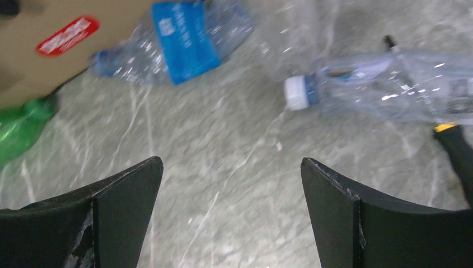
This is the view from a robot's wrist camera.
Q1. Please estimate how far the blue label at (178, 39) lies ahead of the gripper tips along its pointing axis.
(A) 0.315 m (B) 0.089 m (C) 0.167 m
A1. C

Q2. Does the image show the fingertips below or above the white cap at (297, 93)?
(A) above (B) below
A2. B

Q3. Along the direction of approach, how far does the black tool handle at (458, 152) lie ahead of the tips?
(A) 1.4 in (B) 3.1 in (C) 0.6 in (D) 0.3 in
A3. A

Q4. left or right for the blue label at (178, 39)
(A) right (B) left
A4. B

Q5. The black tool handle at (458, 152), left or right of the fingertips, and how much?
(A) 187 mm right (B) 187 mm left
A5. A

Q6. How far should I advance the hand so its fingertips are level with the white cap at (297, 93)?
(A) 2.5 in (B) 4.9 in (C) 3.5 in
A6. C

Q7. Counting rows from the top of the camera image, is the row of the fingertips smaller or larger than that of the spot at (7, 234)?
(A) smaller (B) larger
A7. A

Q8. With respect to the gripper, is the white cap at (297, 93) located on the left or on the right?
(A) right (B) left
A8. A

